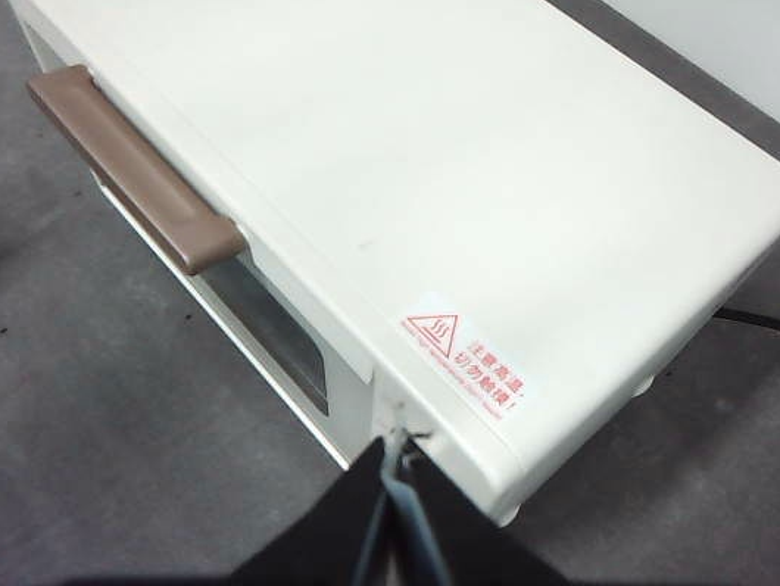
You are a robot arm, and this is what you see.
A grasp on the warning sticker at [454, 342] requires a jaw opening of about 0.8 inches.
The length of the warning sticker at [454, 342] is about 2.0 inches.
